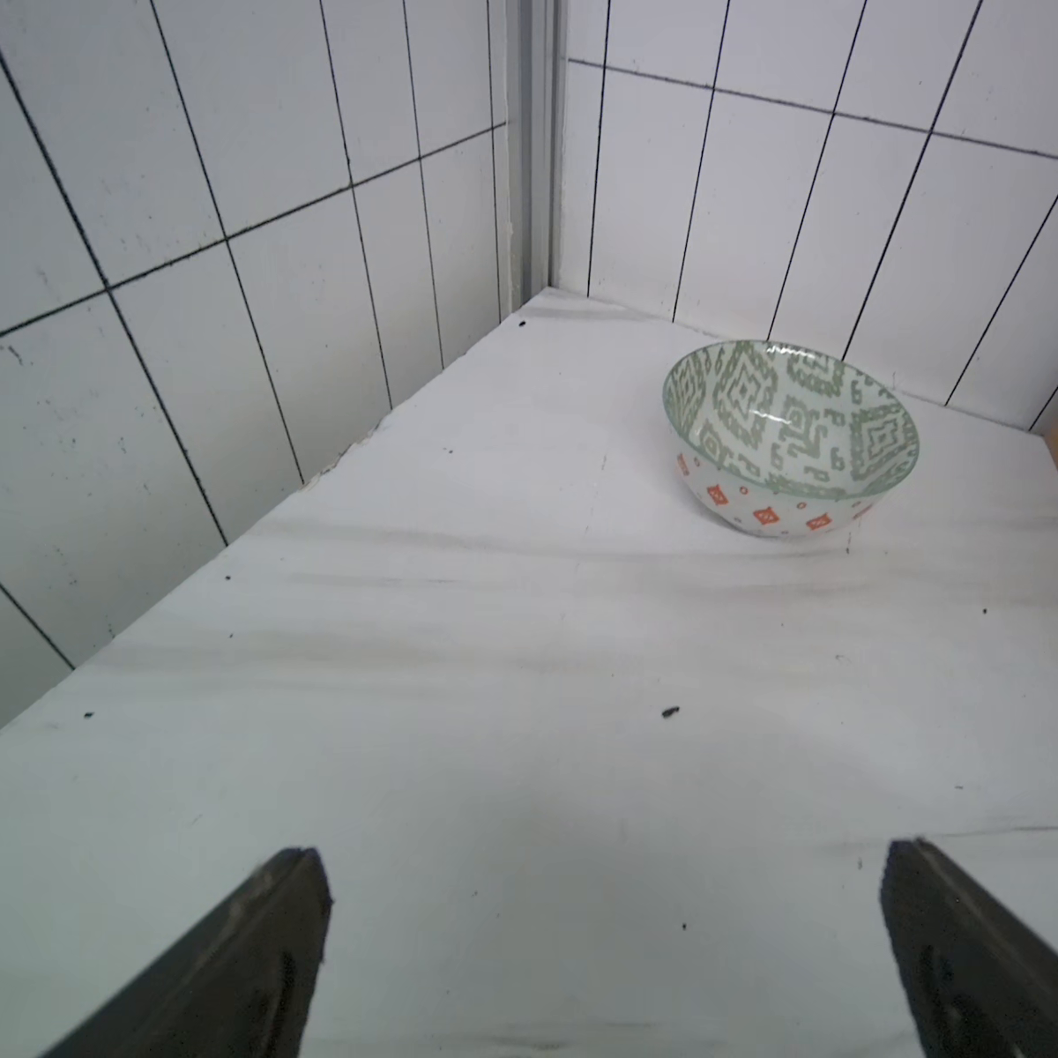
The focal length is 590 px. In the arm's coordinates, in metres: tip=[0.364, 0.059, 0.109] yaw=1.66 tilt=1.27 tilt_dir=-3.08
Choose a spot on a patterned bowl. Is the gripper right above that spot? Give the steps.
Patterned bowl: at (793, 448)
Spot straight below the gripper: (549, 1001)
Offset right in the image ≈ 0.117 m
Offset up in the image ≈ 0.222 m
Image right, in the arm's axes = (cos(yaw), sin(yaw)) = (cos(1.66), sin(1.66)) = (-0.089, 0.996)
Image up, in the arm's axes = (-sin(yaw), cos(yaw)) = (-0.996, -0.089)
Move = offset right × image right + offset up × image up = 0.117 × (-0.089, 0.996) + 0.222 × (-0.996, -0.089) = (-0.232, 0.097) m
New position = tip + move = (0.364, 0.059) + (-0.232, 0.097) = (0.132, 0.156) m
Length of the move = √((-0.232)² + 0.097²) = 0.251 m
Lined up (within 0.02 m)? 0.251 ≥ 0.02, so no
